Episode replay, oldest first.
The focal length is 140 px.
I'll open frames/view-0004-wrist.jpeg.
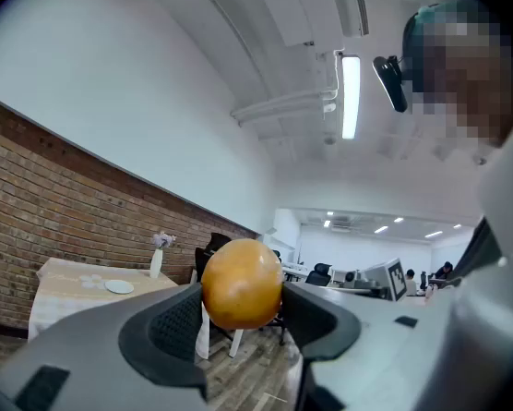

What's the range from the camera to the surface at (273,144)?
The surface at (273,144) has a depth from the camera of 275 cm.

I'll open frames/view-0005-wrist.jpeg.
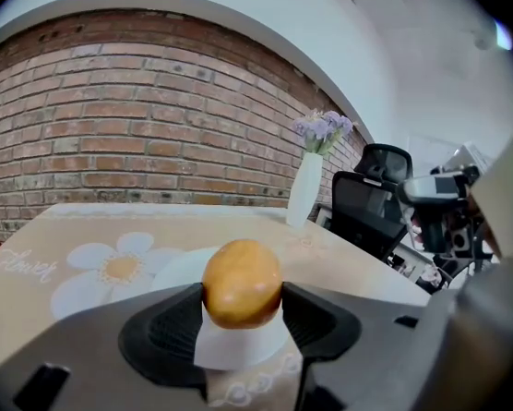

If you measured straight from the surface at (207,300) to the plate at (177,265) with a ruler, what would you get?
The real-world distance between the surface at (207,300) and the plate at (177,265) is approximately 10 cm.

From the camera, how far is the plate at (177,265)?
The distance between the lens and the plate at (177,265) is 15 cm.

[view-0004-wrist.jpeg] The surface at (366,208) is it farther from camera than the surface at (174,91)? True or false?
true

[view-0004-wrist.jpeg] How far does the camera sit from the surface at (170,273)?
The estimated depth of the surface at (170,273) from the camera is 118 cm.

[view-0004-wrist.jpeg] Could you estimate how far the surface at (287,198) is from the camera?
The scene depth at the surface at (287,198) is 308 cm.

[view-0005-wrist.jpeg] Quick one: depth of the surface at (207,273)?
The estimated depth of the surface at (207,273) from the camera is 9 cm.

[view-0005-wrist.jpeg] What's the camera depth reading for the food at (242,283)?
The z-distance from the camera to the food at (242,283) is 8 cm.

